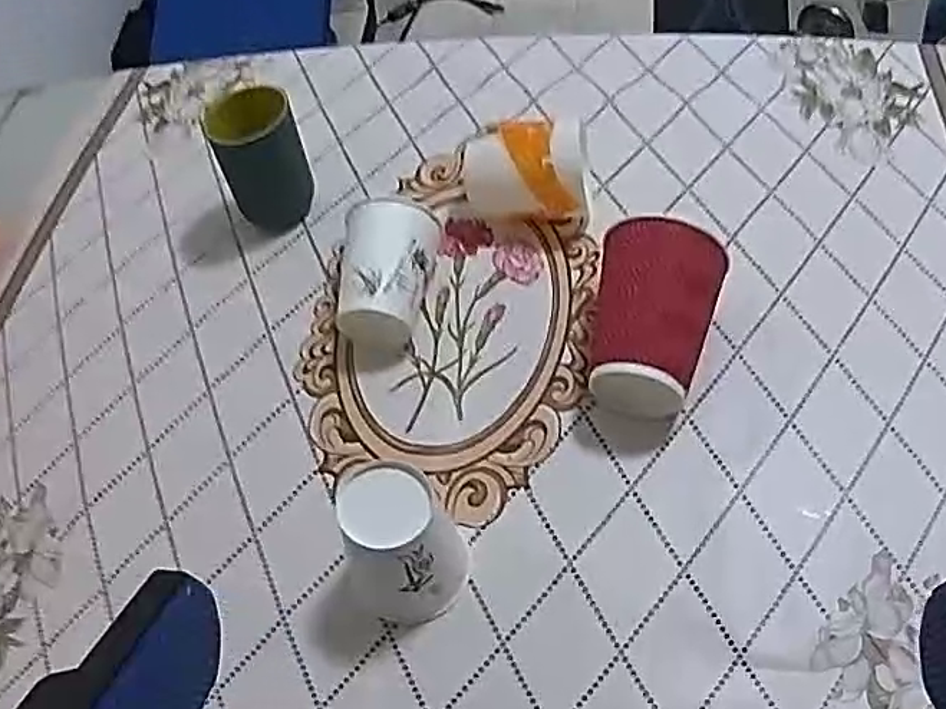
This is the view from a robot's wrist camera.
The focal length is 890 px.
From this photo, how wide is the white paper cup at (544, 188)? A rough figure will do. 91 mm.
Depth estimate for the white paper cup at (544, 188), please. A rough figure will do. 645 mm.
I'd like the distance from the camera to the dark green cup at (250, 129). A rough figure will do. 670 mm.
